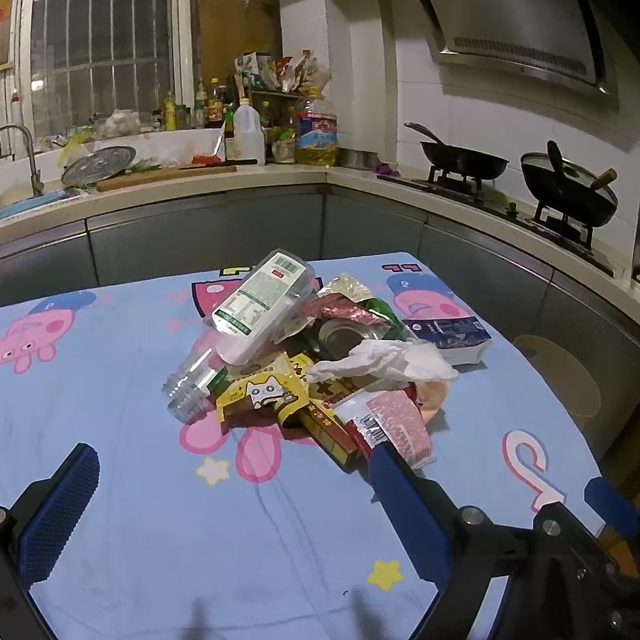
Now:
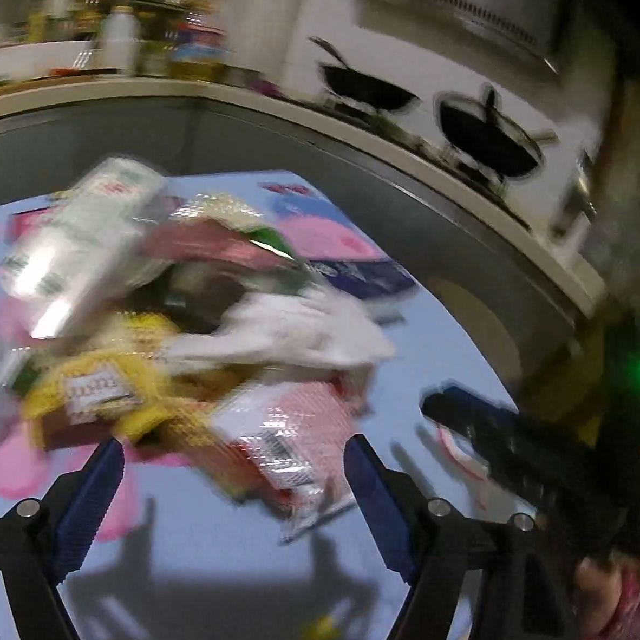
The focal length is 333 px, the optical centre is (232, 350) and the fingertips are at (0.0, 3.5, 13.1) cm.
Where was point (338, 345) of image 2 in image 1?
[411, 367]
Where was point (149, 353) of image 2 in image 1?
[297, 374]
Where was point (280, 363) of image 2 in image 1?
[375, 376]
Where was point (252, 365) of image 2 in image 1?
[359, 377]
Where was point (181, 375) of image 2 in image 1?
[317, 384]
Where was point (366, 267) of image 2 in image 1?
[447, 323]
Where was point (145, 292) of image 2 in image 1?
[295, 340]
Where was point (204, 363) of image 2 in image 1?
[330, 374]
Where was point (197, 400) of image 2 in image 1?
[327, 402]
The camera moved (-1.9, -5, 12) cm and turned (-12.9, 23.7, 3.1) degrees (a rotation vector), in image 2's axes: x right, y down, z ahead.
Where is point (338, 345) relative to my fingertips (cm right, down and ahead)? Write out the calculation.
Match in image 1: (411, 367)
Lens distortion: too large to triangulate
Depth ≈ 18.8 cm
Right of the camera ≈ 6.2 cm
Down from the camera ≈ -0.3 cm
From the fingertips = (right, down, depth) - fingertips = (6.2, -0.3, 18.8) - (0.0, 3.5, 13.1) = (6.2, -3.8, 5.7) cm
Between the fingers? no
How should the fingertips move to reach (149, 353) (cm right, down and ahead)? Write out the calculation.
Match in image 1: (297, 374)
Lens distortion: small
Without the rotation = (297, 374) rotated by (12.9, -23.7, -3.1) degrees = (156, 298)
Parallax in y = 298 - 353 = -55 px
Pixels from centre = 298 - 350 = -52 px
Depth = (focal length * move down - pixels from centre * move ahead) / parallax = (333 * (-5) - (-52) * 12) / (-55) = (-1665 - (-624)) / (-55) = -1041 / (-55) = 18.9 cm
Right of the camera = (x - centre x) * depth / focal length = (149 - 232) * 18.9 / 333 = -4.7 cm
Down from the camera = (y - centre y) * depth / focal length = (353 - 350) * 18.9 / 333 = 0.2 cm
From the fingertips = (right, down, depth) - fingertips = (-4.7, 0.2, 18.9) - (0.0, 3.5, 13.1) = (-4.7, -3.3, 5.8) cm
Between the fingers? no
